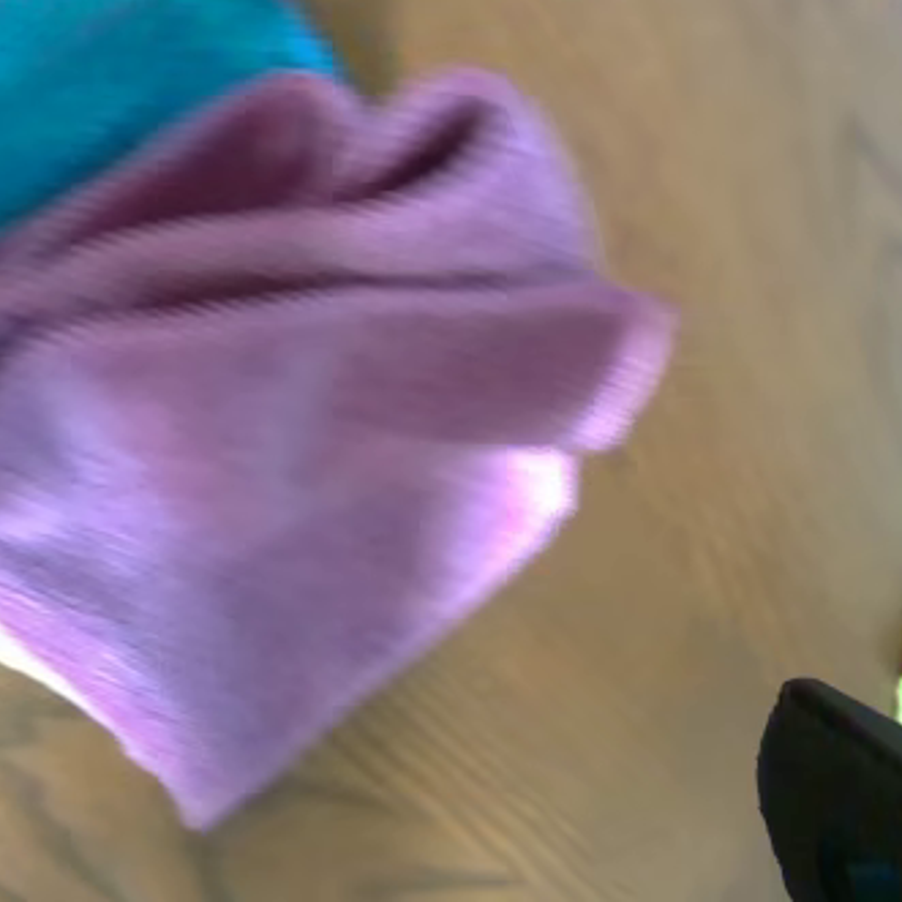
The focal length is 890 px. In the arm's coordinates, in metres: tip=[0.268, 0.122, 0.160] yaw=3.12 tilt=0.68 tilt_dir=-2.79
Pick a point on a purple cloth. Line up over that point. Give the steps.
Purple cloth: at (208, 423)
Where the gripper would land: (84, 536)
Offset right in the image ≈ 0.019 m
Offset up in the image ≈ 0.018 m
Image right, in the arm's axes = (cos(yaw), sin(yaw)) = (cos(3.12), sin(3.12)) = (-1.000, 0.022)
Image up, in the arm's axes = (-sin(yaw), cos(yaw)) = (-0.022, -1.000)
Move = offset right × image right + offset up × image up = 0.019 × (-1.000, 0.022) + 0.018 × (-0.022, -1.000) = (-0.019, -0.018) m
Goal = tip + move = (0.268, 0.122) + (-0.019, -0.018) = (0.249, 0.104) m
Length of the move = √((-0.019)² + (-0.018)²) = 0.026 m
Lined up before the move (within 0.02 m)? 0.026 ≥ 0.02, so no
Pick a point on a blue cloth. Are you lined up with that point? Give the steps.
Blue cloth: at (104, 42)
Where the gripper would land: (84, 536)
Offset right in the image ≈ 0.015 m
Offset up in the image ≈ 0.082 m
Image right, in the arm's axes = (cos(yaw), sin(yaw)) = (cos(3.12), sin(3.12)) = (-1.000, 0.022)
Image up, in the arm's axes = (-sin(yaw), cos(yaw)) = (-0.022, -1.000)
Move = offset right × image right + offset up × image up = 0.015 × (-1.000, 0.022) + 0.082 × (-0.022, -1.000) = (-0.017, -0.082) m
Goal = tip + move = (0.268, 0.122) + (-0.017, -0.082) = (0.251, 0.040) m
Length of the move = √((-0.017)² + (-0.082)²) = 0.084 m
Lined up (within 0.02 m)? 0.084 ≥ 0.02, so no
